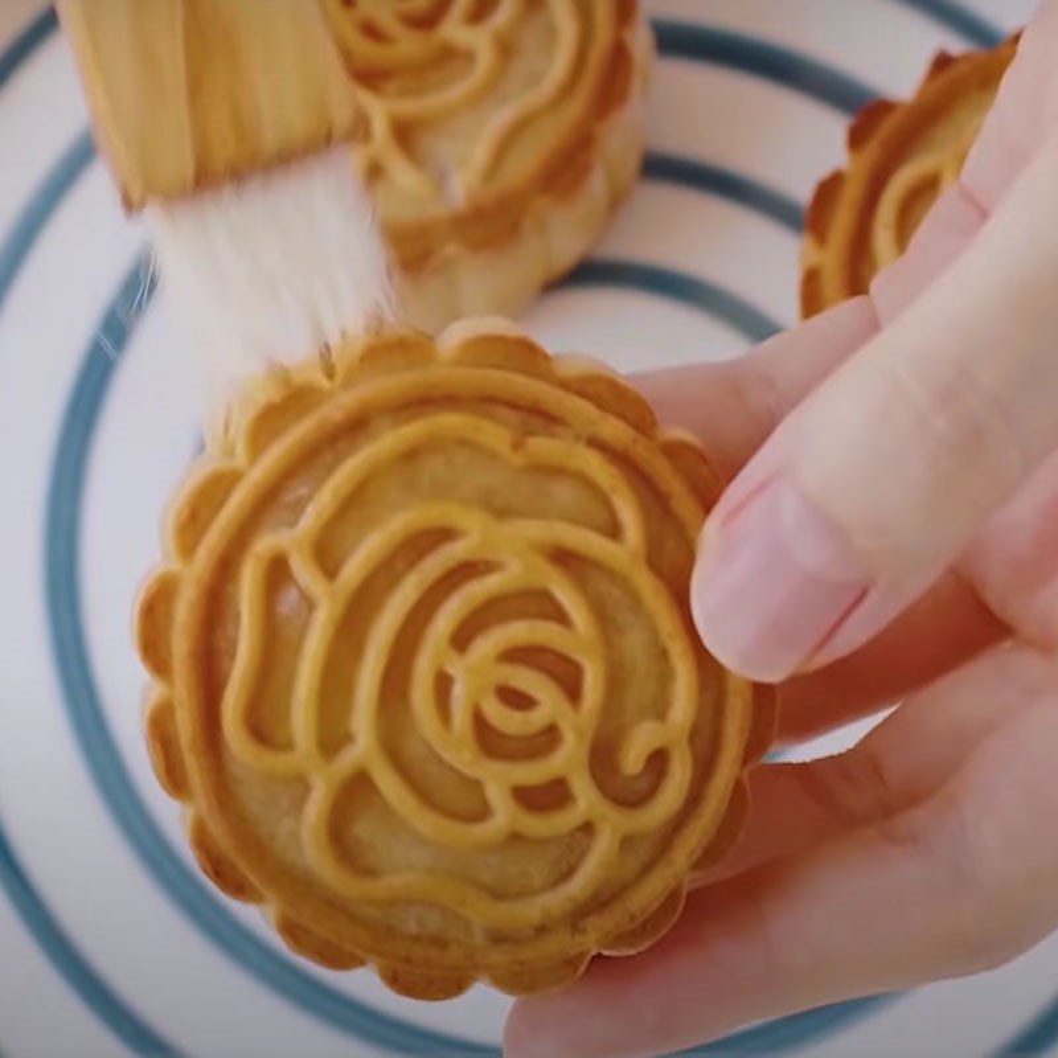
I'm wondering whether the white brush bristle seen at (273, 267) is less wide than 49 mm.
Yes.
